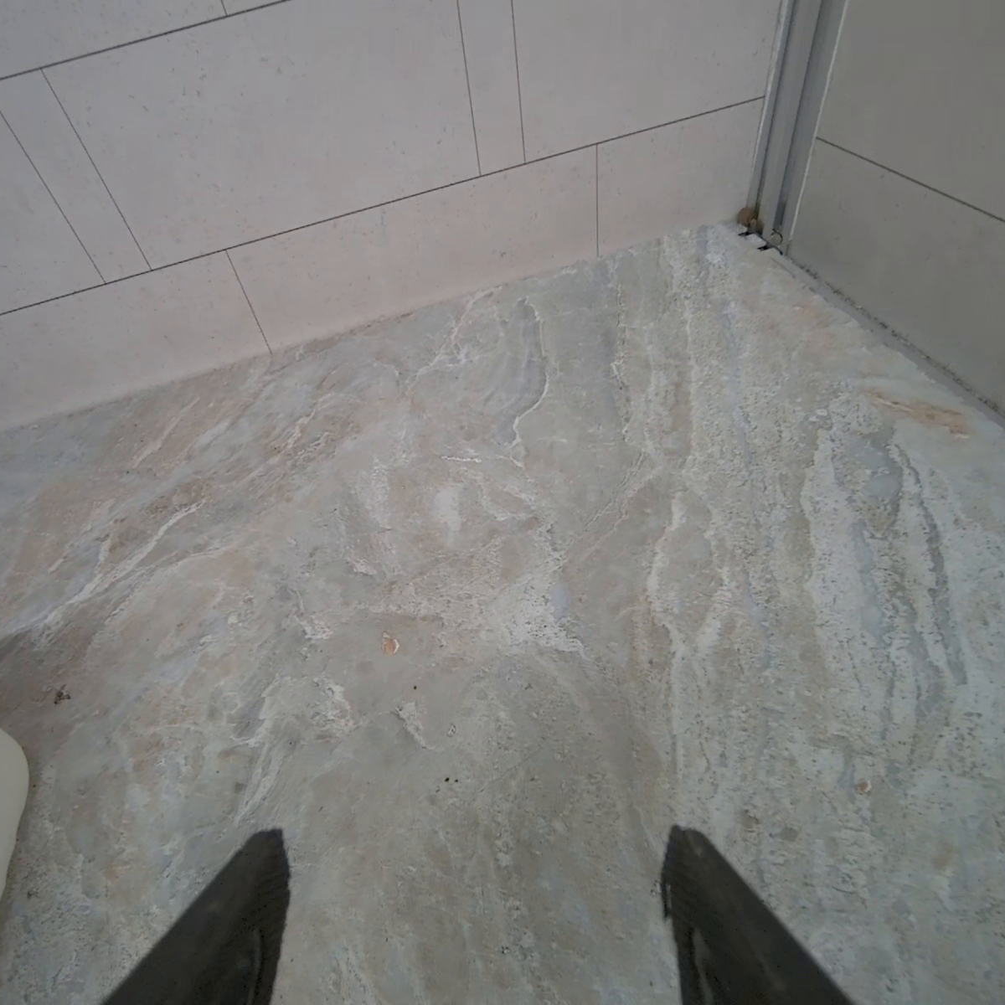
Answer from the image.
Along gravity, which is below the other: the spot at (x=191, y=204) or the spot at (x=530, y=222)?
the spot at (x=530, y=222)
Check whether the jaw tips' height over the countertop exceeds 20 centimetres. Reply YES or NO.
NO
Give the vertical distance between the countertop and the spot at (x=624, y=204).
approximately 3.0 centimetres
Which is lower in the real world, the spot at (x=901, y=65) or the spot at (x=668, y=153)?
the spot at (x=668, y=153)
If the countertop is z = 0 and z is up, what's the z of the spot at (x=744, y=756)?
approximately 0.0 centimetres
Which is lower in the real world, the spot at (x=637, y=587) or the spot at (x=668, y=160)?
the spot at (x=637, y=587)
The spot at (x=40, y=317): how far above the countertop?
approximately 6.7 centimetres
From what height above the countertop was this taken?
approximately 23.2 centimetres
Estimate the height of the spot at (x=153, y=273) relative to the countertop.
approximately 7.4 centimetres
